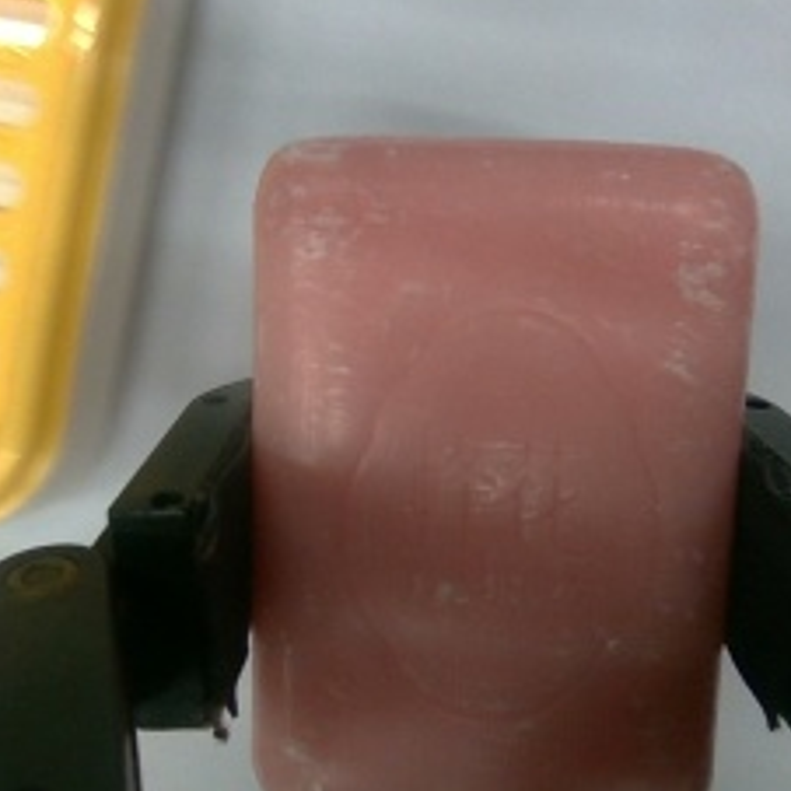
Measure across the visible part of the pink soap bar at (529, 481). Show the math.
Actual size ≈ 4.5 cm
Edge pixels: (257, 481), (733, 481)
Size in pixels = 733 − 257 = 476 px
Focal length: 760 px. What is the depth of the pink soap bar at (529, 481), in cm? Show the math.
Depth = focal length × actual size / size in pixels = 760 × 4.5 / 476 = 7.2 cm
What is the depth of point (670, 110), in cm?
16.3
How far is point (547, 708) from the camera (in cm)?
7.2
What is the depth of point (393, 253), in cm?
6.7
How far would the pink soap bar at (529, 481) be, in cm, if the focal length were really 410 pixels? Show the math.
Depth = focal length × actual size / size in pixels = 410 × 4.5 / 476 = 3.9 cm
